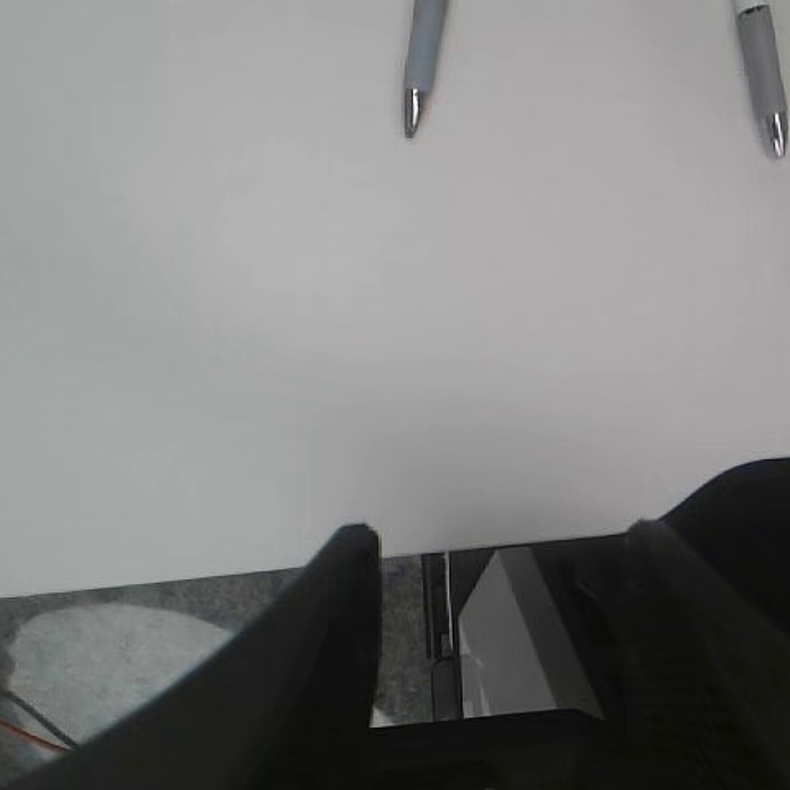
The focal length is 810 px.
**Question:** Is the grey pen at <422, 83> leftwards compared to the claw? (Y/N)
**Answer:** Y

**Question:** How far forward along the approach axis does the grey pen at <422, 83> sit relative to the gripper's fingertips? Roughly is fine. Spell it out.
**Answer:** two hundred eight millimetres

